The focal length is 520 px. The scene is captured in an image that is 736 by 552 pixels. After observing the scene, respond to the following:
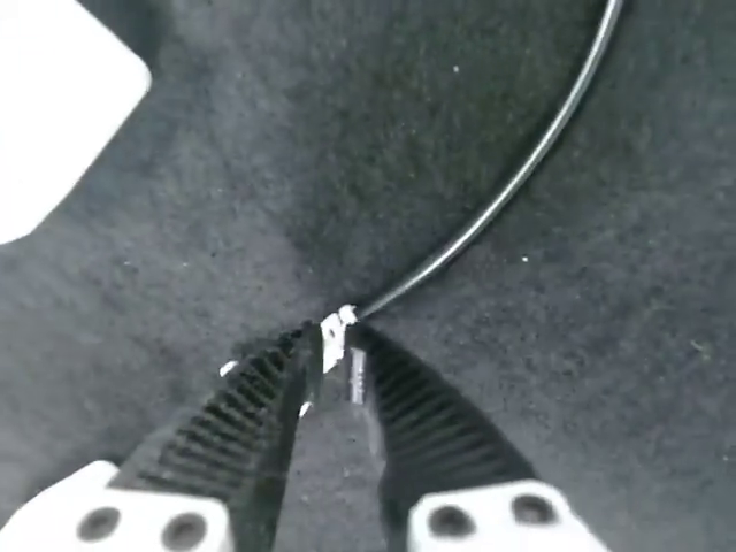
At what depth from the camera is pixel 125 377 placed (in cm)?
14.8

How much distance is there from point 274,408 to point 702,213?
3.75 inches

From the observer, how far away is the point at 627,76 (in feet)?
0.324

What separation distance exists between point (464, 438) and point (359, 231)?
0.051m

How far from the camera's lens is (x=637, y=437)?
135mm

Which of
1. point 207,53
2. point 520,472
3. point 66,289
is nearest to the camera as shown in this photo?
point 520,472

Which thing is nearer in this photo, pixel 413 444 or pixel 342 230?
pixel 413 444

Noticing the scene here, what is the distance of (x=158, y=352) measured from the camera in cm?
14.3

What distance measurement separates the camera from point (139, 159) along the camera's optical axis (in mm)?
119

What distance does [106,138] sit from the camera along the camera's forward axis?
0.116 m

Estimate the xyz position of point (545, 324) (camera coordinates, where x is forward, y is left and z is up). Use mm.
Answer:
(124, -44, -13)

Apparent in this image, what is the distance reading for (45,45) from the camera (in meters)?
0.102

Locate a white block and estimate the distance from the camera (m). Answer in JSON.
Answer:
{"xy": [46, 114], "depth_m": 0.107}

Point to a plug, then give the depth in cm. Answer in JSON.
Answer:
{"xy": [338, 331], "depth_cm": 13.0}

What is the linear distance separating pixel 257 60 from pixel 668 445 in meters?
0.136

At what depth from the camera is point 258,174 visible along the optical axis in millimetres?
117

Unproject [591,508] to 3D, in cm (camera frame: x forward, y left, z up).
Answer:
(14.8, -6.5, -6.8)

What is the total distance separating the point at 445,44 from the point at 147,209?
7.7 centimetres

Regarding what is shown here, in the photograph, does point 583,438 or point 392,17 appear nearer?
point 392,17
